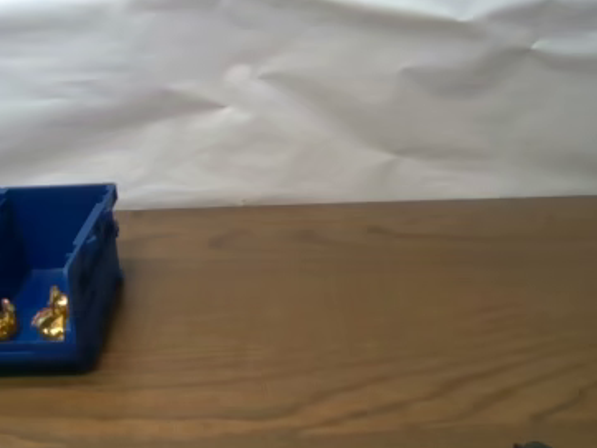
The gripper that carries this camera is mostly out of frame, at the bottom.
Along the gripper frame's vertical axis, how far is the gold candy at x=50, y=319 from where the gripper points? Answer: 0.147 m down
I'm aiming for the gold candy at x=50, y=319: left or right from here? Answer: left
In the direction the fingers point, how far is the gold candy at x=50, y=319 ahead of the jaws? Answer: 0.266 m
